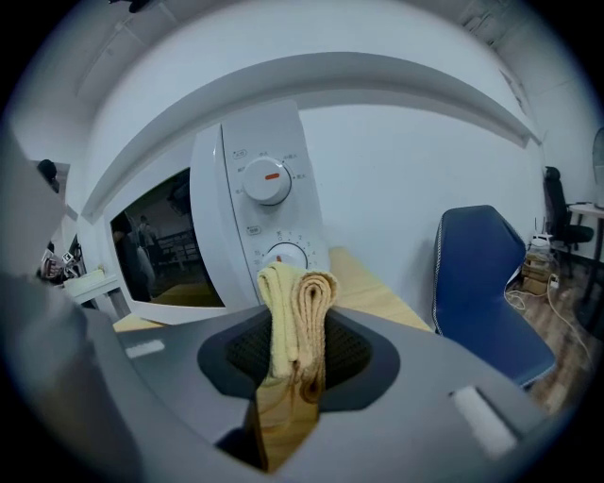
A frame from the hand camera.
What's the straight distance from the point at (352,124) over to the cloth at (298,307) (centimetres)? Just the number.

68.4

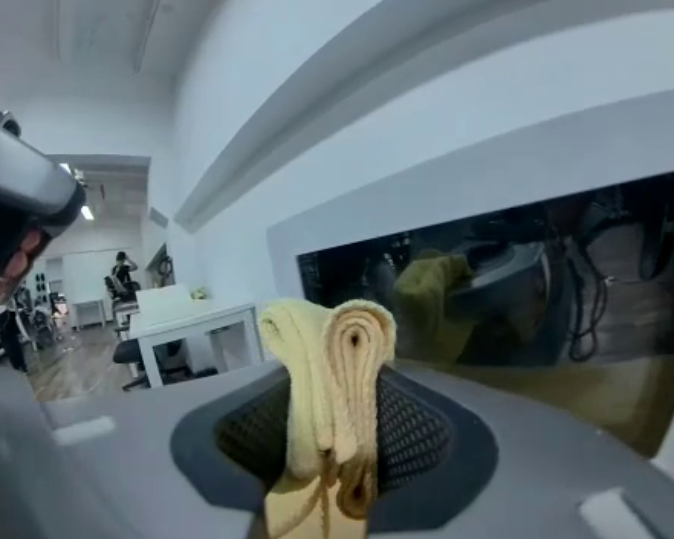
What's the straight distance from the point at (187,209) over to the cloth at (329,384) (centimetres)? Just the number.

205.6

